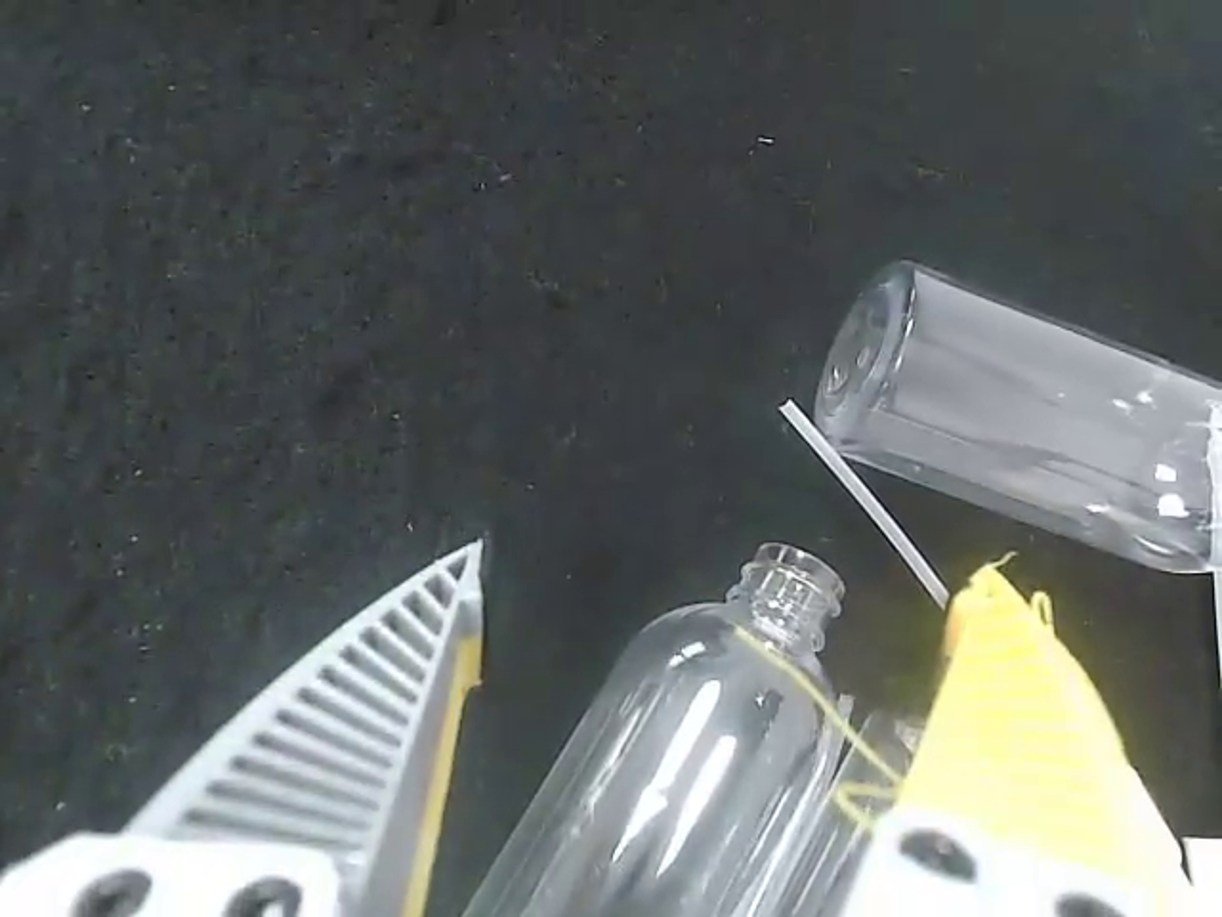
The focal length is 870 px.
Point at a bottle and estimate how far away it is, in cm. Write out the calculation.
Position in the image: (684, 784)
Edge pixels: (593, 707), (805, 836)
Size in pixels = √((805 - 593)² + (836 - 707)²) = 248 px
Actual size ≈ 4.2 cm
Distance from the camera = focal length · actual size / size in pixels = 870 · 4.2 / 248 = 14.7 cm
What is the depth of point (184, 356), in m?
0.184
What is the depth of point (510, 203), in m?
0.207
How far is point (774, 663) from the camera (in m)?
0.151
